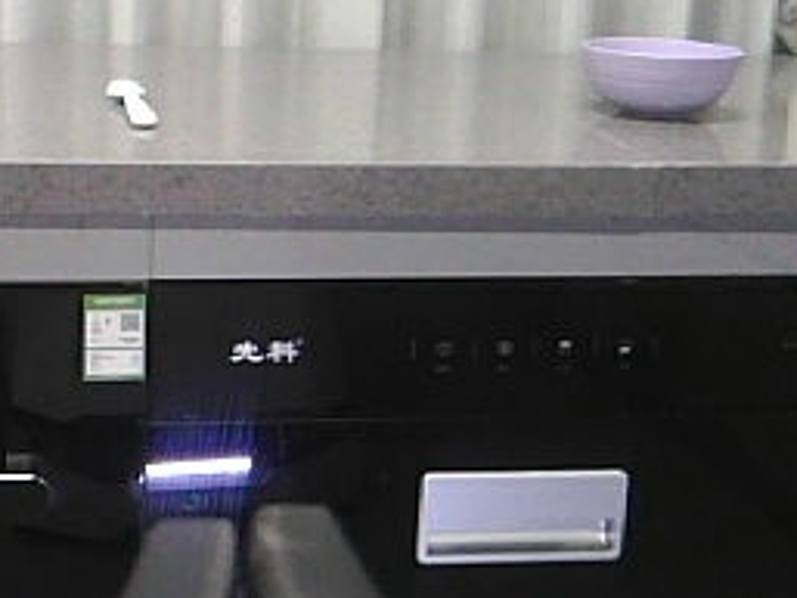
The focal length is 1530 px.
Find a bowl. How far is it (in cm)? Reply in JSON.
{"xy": [649, 75], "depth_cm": 125.4}
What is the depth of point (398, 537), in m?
1.161
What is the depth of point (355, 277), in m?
1.103
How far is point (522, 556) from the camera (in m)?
1.181
